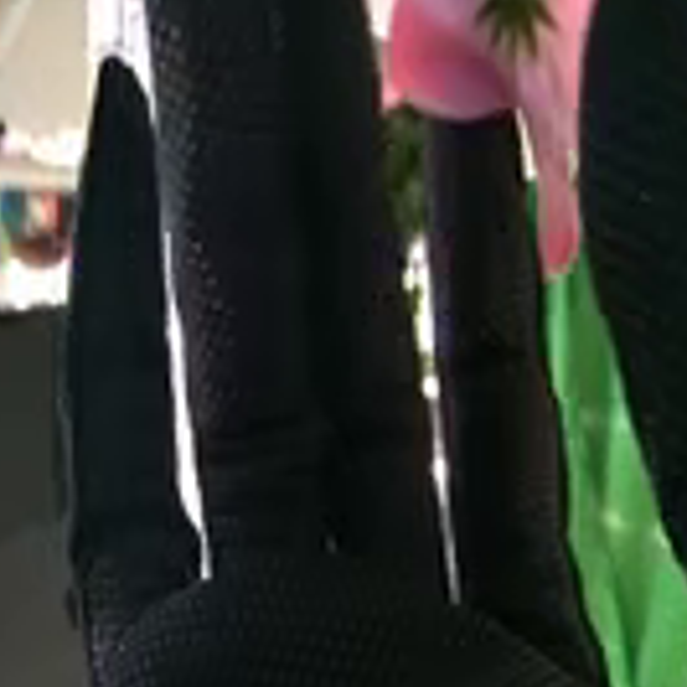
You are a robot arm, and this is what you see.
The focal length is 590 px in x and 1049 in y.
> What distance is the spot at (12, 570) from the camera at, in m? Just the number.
0.64
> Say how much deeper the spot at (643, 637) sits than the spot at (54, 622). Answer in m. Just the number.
0.64
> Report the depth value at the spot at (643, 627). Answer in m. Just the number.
1.32
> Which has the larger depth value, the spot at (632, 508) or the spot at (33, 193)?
spot at (632, 508)
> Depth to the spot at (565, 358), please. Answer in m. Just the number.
1.34
